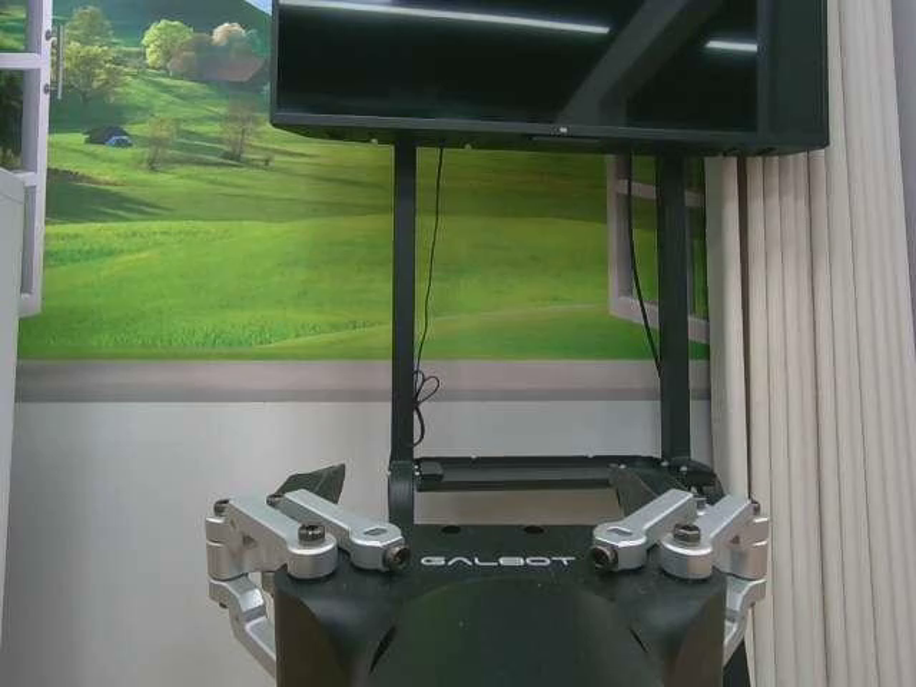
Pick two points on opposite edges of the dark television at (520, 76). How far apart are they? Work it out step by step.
Real size ≈ 94.2 cm
Opposite edges: (275, 76), (826, 76)
Size in the image = 826 - 275 = 551 px
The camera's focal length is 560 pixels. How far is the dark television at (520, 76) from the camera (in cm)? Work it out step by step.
Distance = focal length · real size / size in the image = 560 · 94.2 / 551 = 95.7 cm
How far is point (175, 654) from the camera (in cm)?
110.5
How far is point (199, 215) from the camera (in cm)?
114.2
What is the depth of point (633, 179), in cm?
117.8
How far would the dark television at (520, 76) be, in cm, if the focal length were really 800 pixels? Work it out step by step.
Distance = focal length · real size / size in the image = 800 · 94.2 / 551 = 136.8 cm
